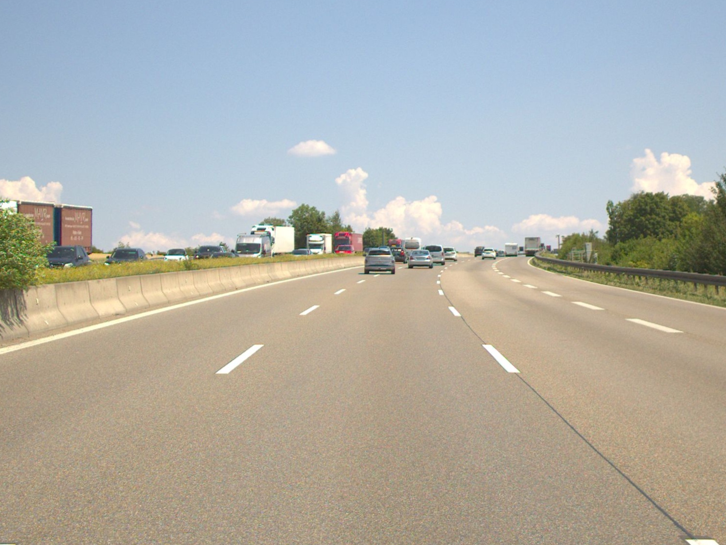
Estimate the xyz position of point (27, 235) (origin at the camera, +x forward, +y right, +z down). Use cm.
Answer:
(2682, -535, -59)

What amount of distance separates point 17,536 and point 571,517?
3088 millimetres

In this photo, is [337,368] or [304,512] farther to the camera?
[337,368]

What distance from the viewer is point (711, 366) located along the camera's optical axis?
72.0ft

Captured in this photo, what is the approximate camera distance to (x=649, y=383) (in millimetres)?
19221

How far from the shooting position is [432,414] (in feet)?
50.4

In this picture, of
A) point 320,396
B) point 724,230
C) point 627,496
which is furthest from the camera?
point 724,230

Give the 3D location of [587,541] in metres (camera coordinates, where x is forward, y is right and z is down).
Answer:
(8.80, 1.18, 1.40)

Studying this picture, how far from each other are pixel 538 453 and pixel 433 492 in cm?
221

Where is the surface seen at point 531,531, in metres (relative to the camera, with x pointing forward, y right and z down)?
(9.17, 0.92, 1.41)

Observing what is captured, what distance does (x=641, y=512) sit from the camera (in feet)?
32.0

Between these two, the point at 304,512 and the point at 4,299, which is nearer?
the point at 304,512

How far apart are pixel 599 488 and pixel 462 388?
7.48 meters

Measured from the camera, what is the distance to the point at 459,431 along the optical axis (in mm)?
13998

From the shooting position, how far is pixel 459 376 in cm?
1976

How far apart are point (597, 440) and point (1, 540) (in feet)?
19.8

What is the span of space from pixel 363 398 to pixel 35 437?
4.42 metres

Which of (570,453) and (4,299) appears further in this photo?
(4,299)

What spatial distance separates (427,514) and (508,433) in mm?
4256

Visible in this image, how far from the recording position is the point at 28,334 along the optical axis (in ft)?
89.9

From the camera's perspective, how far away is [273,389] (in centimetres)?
1778

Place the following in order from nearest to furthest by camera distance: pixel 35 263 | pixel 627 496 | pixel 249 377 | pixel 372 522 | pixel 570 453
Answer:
1. pixel 372 522
2. pixel 627 496
3. pixel 570 453
4. pixel 249 377
5. pixel 35 263

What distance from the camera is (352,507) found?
391 inches
